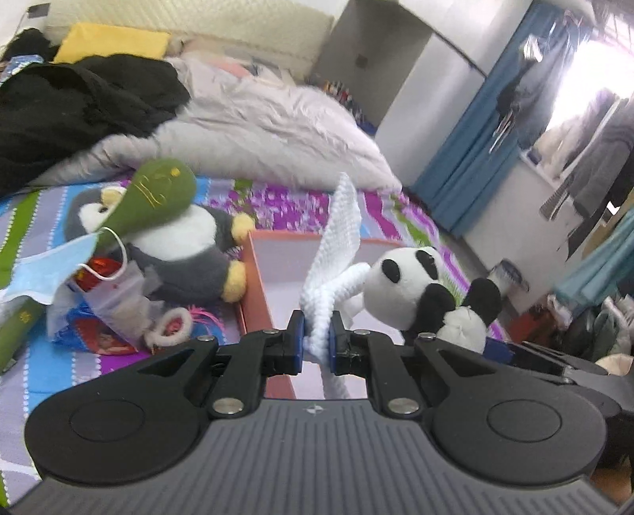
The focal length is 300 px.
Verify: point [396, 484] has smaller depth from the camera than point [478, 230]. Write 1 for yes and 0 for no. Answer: 1
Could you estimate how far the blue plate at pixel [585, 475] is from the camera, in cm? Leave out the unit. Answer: Not visible.
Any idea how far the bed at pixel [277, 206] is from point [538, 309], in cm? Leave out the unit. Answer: 157
